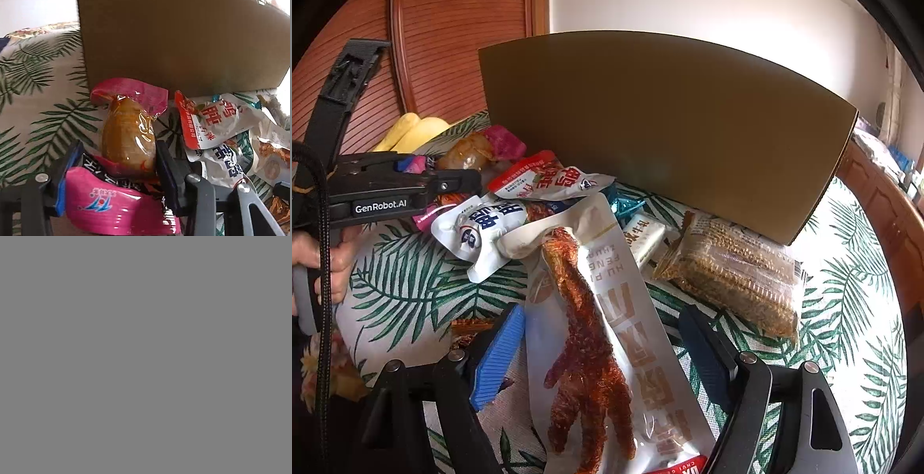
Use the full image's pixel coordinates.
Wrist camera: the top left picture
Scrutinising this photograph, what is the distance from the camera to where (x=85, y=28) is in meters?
0.110

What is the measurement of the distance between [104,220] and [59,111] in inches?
5.02

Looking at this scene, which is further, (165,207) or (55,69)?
(55,69)

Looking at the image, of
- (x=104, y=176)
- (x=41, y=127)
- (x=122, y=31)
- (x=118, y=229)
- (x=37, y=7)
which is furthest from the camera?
(x=37, y=7)

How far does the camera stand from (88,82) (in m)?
0.150

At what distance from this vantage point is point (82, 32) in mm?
112

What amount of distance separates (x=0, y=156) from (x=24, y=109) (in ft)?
0.204

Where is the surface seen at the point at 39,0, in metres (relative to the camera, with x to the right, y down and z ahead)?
(-1.080, -1.229, 1.278)

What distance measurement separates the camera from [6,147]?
127 mm

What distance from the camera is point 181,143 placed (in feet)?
0.517

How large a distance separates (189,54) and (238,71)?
0.079 metres

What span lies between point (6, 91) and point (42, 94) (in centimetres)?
6.1

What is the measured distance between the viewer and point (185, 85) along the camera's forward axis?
17.9cm

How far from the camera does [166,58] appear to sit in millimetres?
146

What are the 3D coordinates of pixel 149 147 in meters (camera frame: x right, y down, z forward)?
(0.003, 0.018, 0.108)

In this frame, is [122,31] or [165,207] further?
[122,31]

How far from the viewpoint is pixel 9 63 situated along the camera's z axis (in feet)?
0.711
